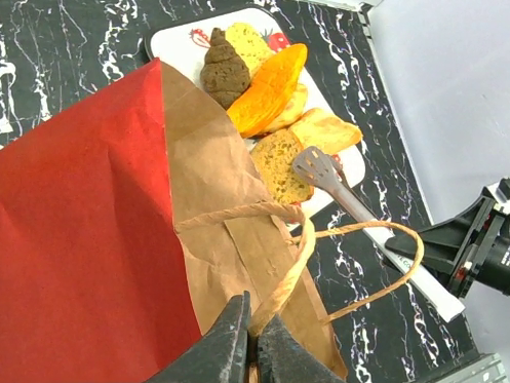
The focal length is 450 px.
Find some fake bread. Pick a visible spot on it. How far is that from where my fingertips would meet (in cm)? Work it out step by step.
Where the fingertips would meet: at (253, 304), depth ~ 14.9 cm
Fake bread: at (277, 149), depth ~ 62.2 cm
Ahead = object depth - fingertip depth = 62.2 - 14.9 = 47.3 cm
Right of the fingertips ~ 2.8 cm
Down from the fingertips ~ -15.8 cm
Straight-line distance = sqrt(ahead**2 + right**2 + down**2) = sqrt(47.3**2 + 2.8**2 + (-15.8)**2) = 49.9 cm
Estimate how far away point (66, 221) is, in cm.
23.4
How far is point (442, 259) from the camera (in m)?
0.48
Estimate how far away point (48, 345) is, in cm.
23.4
